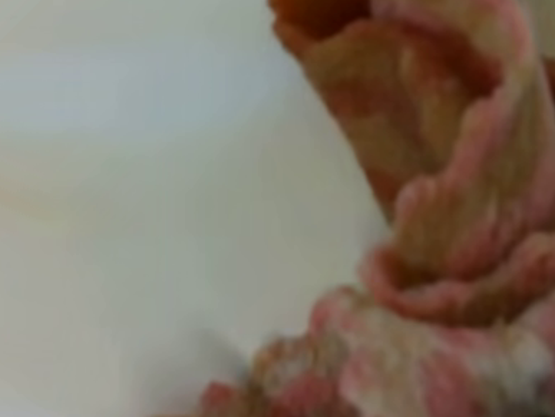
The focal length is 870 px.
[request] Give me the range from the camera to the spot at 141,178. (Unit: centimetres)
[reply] Maybe 15.6 centimeters.
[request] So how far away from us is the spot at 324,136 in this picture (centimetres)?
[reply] I'd say 15.3 centimeters.
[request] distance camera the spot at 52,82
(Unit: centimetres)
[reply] The camera is 15.7 centimeters from the spot at 52,82.
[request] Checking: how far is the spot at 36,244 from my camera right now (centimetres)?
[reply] That's 15.8 centimeters.
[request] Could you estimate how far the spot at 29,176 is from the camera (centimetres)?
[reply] Close to 15.8 centimeters.
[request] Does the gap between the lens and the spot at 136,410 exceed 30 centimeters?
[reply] no
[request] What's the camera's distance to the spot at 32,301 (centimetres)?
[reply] 15.9 centimeters, roughly.
